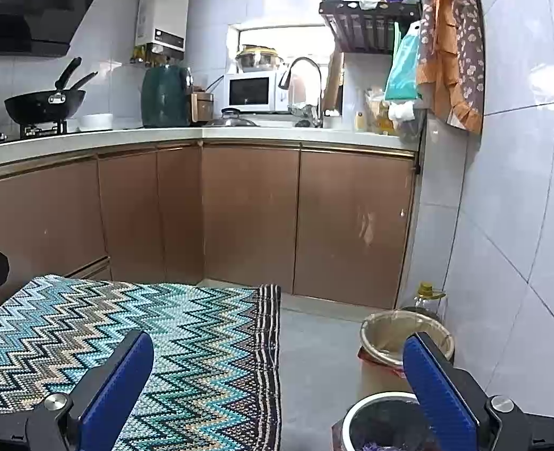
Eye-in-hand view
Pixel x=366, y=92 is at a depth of 164.3 centimeters.
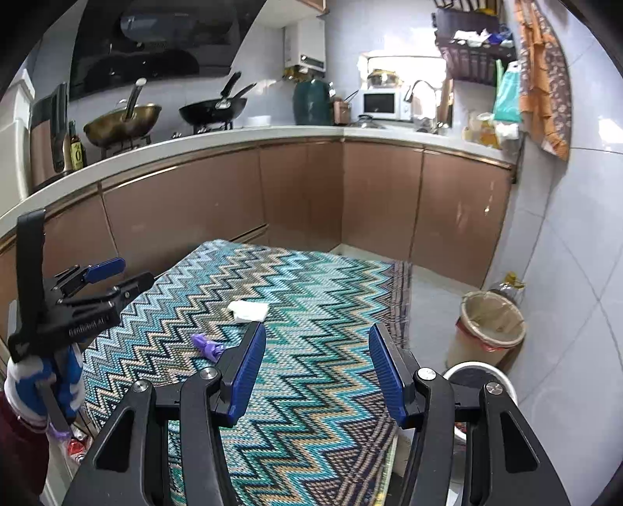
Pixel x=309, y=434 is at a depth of 24.5 centimeters.
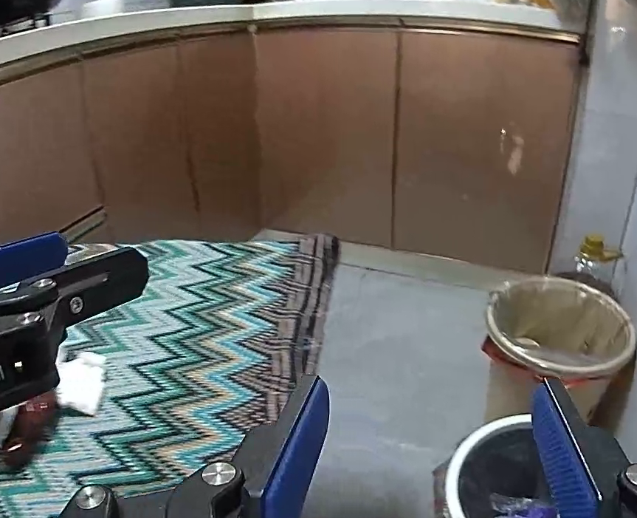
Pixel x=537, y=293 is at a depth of 80.1 centimeters.
